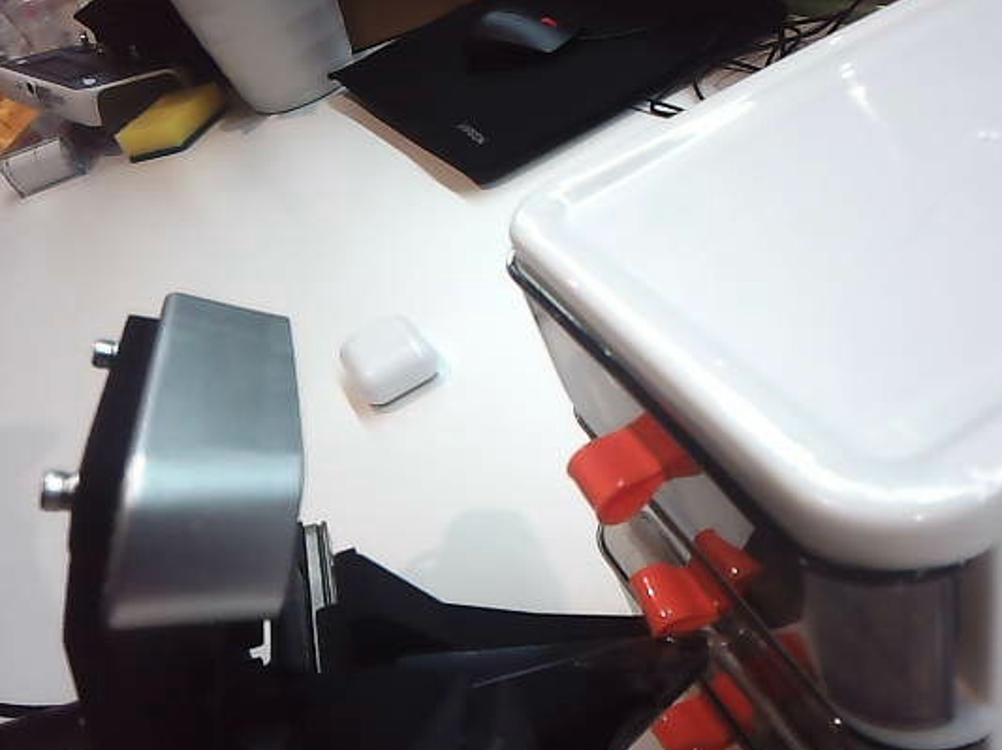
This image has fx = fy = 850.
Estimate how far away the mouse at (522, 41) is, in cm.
73.3
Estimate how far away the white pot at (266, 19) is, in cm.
83.7
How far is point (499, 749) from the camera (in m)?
0.085
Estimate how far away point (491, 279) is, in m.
0.499
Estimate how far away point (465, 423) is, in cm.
40.4
